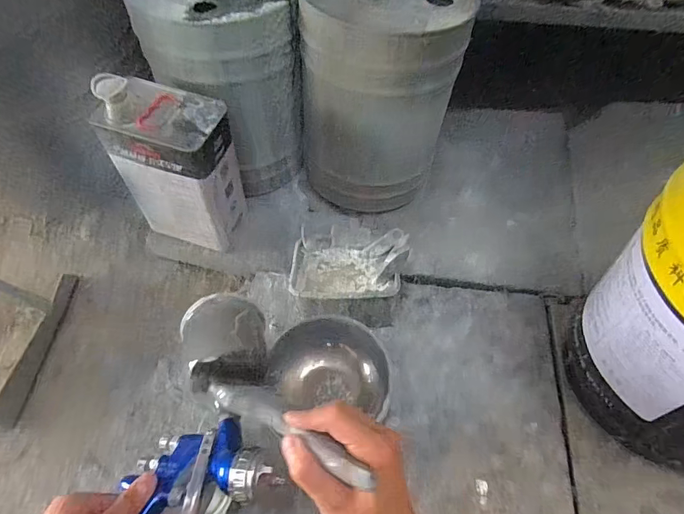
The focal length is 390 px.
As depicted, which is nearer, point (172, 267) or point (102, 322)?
point (102, 322)

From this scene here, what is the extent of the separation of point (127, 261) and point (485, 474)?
72.0 centimetres

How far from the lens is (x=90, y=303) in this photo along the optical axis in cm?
73.3

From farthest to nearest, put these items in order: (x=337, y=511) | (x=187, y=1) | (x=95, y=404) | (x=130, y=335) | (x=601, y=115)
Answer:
(x=601, y=115), (x=130, y=335), (x=95, y=404), (x=187, y=1), (x=337, y=511)

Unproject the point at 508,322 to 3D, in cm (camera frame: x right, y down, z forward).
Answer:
(26.2, 10.3, 62.1)

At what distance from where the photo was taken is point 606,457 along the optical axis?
0.495 meters

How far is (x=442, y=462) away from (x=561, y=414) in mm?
179

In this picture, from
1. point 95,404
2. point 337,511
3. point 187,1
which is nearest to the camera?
point 337,511

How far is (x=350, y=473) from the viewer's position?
0.907ft

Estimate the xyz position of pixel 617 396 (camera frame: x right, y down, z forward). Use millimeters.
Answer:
(322, 163, 461)

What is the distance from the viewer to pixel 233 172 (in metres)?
0.639

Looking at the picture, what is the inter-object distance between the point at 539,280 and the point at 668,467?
0.964 ft

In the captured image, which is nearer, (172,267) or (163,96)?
(163,96)

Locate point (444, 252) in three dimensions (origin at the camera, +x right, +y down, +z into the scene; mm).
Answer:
(185, -8, 716)

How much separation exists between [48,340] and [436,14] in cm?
79.6

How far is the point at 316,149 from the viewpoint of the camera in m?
0.700

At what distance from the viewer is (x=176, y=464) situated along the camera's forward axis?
34.6 centimetres

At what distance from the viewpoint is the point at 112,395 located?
64.6cm

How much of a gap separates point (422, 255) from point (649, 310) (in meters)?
0.368

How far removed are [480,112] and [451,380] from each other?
2.077ft

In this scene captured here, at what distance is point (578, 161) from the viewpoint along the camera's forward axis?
2.532ft

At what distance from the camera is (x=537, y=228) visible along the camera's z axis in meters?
0.732
